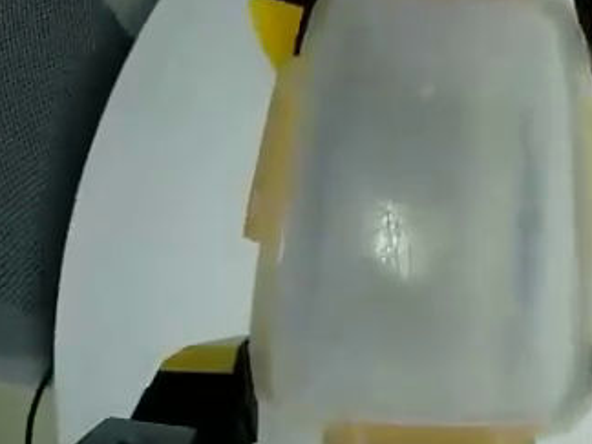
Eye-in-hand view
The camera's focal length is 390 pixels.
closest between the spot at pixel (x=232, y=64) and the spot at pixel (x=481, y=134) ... the spot at pixel (x=481, y=134)
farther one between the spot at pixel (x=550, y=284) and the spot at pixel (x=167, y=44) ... the spot at pixel (x=167, y=44)
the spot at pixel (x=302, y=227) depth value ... 5.8 inches
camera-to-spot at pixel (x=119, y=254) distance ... 8.2 inches
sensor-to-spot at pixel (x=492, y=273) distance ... 5.0 inches
